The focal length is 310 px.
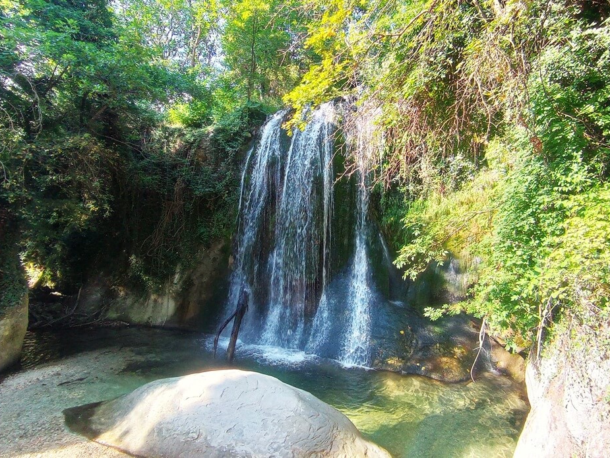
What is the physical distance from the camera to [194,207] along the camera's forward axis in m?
8.12

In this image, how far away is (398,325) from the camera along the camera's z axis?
6.04m

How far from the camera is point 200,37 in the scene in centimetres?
1559

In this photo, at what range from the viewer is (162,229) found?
26.0 feet

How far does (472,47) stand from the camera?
10.5 feet

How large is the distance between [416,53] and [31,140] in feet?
20.9

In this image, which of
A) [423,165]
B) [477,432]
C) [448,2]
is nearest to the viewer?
[448,2]

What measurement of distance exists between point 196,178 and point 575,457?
8.12 m

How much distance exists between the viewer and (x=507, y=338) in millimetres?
3532

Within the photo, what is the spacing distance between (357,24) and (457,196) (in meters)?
3.39

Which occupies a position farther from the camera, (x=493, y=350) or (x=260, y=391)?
(x=493, y=350)

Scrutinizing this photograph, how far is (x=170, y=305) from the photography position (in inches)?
299

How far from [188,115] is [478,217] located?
8.43 metres

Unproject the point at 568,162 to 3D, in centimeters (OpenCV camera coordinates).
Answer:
(235, -60, 284)

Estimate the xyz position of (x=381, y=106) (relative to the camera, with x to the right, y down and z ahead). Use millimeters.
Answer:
(1011, -1623, 4182)

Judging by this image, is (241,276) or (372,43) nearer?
(372,43)

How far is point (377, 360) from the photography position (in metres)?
5.59

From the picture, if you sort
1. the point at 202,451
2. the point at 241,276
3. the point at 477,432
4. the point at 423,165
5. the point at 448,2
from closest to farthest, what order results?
the point at 202,451 → the point at 448,2 → the point at 477,432 → the point at 423,165 → the point at 241,276

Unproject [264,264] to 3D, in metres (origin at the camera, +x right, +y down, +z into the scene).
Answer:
(-0.97, 0.85, 7.48)

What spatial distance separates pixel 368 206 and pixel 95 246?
7118mm

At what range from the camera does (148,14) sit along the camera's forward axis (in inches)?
533

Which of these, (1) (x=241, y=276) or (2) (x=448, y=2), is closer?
(2) (x=448, y=2)

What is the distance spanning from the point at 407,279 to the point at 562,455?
449 cm
